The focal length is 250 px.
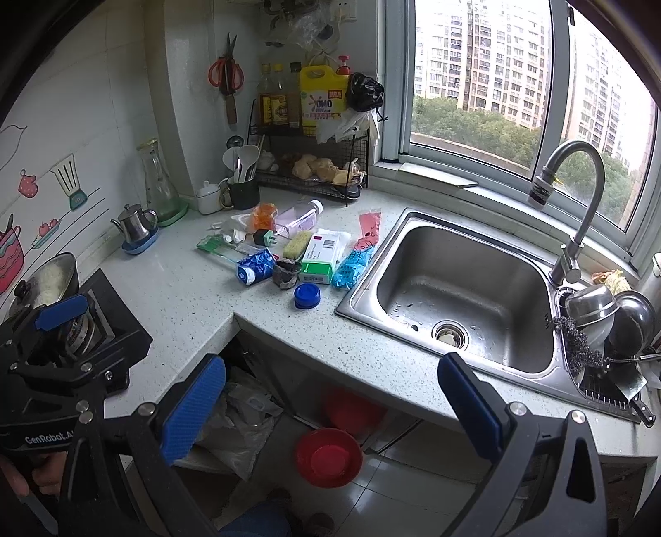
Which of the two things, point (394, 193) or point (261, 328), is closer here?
point (261, 328)

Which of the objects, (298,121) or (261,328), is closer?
(261,328)

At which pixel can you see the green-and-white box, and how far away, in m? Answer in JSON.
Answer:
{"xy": [321, 255], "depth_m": 0.493}

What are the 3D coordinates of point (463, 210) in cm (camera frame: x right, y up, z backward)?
(39.4, 21.3, -66.7)

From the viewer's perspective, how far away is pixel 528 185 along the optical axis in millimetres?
581

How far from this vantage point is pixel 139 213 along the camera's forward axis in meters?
0.55

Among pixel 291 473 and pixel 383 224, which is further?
pixel 291 473

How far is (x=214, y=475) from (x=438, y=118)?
4.725ft

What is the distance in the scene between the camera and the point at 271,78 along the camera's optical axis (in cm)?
59.3

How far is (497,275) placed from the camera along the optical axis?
61.2 centimetres

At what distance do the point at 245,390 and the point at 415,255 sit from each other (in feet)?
2.34

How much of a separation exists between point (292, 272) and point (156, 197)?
0.55 metres

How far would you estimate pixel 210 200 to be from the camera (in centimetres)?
66.8

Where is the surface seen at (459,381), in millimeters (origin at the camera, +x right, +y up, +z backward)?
(56, -45, -96)

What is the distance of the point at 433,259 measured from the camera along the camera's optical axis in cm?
69.9

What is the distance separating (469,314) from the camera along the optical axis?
666 millimetres

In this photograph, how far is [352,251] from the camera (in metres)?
0.51

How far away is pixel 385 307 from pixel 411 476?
81.0 centimetres
